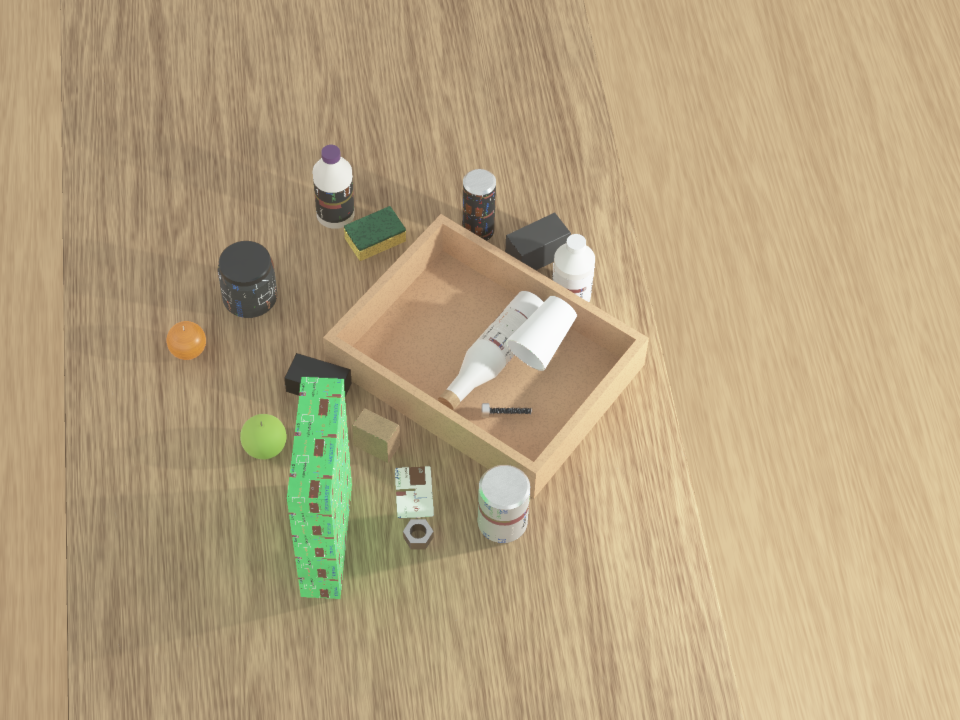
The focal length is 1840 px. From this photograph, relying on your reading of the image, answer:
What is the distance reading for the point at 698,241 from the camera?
4.145 meters

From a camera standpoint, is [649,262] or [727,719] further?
[649,262]

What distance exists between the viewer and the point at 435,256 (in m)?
2.994

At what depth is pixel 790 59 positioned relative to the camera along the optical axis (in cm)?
445.4

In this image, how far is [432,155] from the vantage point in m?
3.120

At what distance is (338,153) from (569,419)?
0.559 m

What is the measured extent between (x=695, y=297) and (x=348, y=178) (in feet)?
4.318

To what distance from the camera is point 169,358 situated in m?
2.884

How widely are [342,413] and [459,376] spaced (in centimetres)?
32.9

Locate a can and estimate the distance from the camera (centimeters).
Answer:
(479, 203), 292.7 centimeters

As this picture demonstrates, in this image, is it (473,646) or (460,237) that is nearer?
(473,646)

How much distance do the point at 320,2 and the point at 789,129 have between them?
4.735 ft

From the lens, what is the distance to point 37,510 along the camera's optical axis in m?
3.738

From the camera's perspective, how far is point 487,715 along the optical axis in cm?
256.7

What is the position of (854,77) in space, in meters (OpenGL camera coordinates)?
(0.900, 0.679, -4.426)

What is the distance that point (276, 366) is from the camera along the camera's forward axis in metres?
2.879

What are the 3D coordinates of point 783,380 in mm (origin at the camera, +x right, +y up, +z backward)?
(650, -44, -3944)

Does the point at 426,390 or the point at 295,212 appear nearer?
the point at 426,390

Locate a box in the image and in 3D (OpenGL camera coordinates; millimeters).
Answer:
(320, 487), at (-210, -168, -2425)
